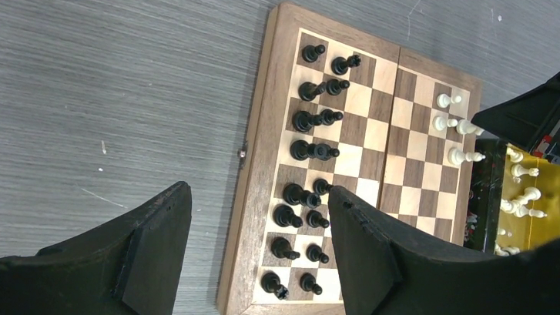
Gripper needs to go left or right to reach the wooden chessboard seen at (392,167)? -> right
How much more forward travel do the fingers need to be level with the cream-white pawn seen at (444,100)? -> about 202 millimeters
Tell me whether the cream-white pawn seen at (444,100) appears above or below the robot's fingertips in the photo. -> above
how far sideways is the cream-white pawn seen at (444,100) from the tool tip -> 207 millimeters right
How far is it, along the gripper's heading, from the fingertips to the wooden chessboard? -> about 130 millimeters
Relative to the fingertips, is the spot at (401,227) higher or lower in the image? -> lower
